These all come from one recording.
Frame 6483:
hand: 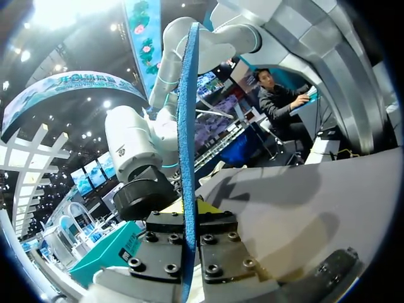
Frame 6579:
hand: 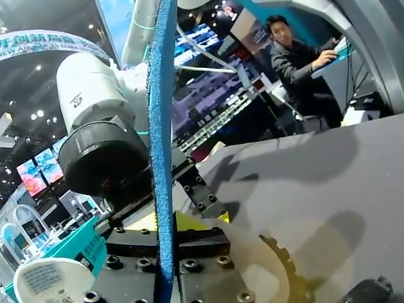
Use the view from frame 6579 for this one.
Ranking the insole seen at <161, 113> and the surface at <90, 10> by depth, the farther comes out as the surface at <90, 10>.
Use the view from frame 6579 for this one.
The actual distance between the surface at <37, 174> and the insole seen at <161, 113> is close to 687 centimetres.
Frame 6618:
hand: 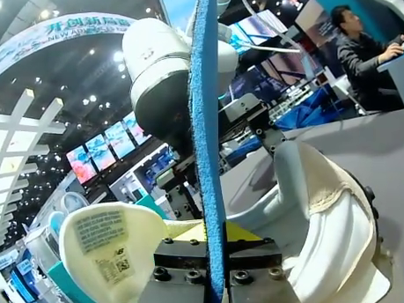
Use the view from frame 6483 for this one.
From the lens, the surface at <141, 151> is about 21 centimetres away.
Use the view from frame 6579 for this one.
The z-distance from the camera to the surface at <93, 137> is 11 centimetres.
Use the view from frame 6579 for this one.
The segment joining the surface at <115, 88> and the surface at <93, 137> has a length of 13 centimetres.
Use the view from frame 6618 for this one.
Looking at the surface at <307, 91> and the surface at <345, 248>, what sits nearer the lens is the surface at <345, 248>.
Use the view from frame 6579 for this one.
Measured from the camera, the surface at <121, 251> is 7 centimetres away.
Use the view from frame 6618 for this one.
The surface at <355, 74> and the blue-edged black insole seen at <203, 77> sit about 133 centimetres from each other.
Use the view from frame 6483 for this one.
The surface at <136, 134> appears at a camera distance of 23 centimetres.
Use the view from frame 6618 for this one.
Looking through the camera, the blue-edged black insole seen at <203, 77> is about 7 centimetres away.
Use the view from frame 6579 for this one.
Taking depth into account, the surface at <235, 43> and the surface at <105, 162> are 524 centimetres apart.
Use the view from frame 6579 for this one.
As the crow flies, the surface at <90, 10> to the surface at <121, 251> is 526 centimetres.
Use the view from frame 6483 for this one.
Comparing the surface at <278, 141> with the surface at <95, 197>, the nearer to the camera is the surface at <278, 141>.
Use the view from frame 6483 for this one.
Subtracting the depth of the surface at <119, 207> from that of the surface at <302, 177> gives 12 centimetres.
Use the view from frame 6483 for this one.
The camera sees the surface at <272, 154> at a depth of 226 centimetres.
